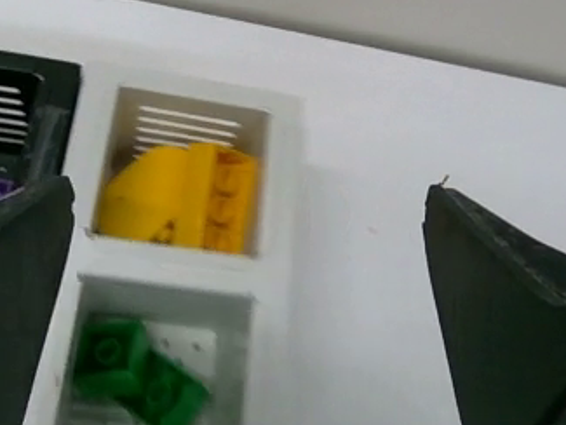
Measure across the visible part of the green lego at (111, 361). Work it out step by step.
True span ~ 3.7 cm
Endpoints: (111, 319), (111, 396)
Span in the image = 396 - 319 = 77 px
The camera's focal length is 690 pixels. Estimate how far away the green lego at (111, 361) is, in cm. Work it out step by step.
Distance = focal length * true span / span in the image = 690 * 3.7 / 77 = 33.2 cm
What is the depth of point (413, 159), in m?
0.49
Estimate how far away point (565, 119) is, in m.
0.54
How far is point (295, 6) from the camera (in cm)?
49.6
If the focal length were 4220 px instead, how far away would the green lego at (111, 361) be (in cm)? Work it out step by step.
Distance = focal length * true span / span in the image = 4220 * 3.7 / 77 = 202.8 cm
